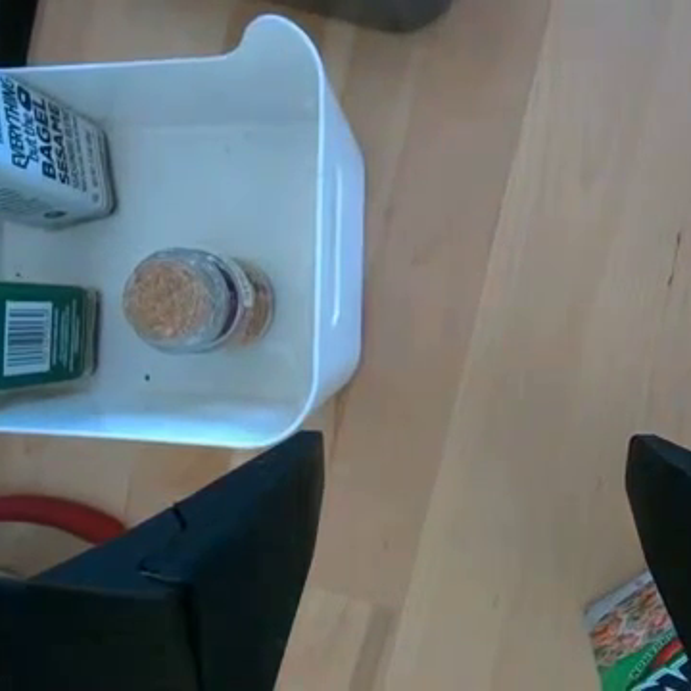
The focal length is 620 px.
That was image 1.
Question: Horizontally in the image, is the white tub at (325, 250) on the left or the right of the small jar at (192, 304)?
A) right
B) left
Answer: A

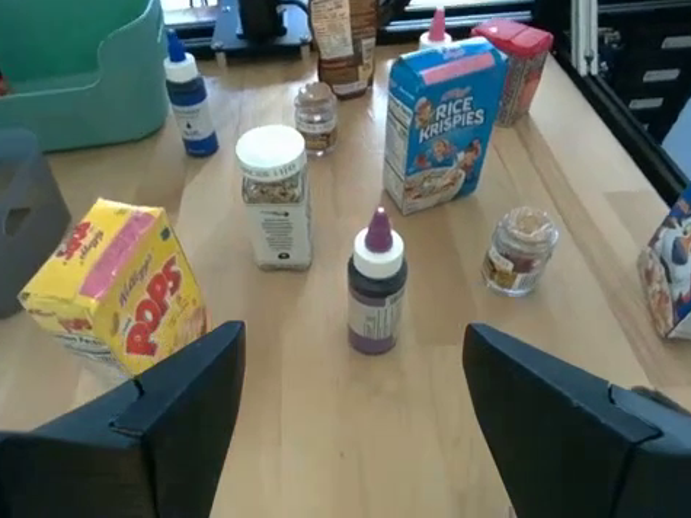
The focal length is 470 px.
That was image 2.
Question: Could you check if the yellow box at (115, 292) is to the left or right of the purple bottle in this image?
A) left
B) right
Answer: A

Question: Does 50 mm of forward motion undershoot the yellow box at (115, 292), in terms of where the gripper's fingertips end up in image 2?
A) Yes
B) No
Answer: A

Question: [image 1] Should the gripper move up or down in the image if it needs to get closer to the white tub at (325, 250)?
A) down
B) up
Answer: B

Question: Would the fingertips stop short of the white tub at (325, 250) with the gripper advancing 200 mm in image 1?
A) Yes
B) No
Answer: B

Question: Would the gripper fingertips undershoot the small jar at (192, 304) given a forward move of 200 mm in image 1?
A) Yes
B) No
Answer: B

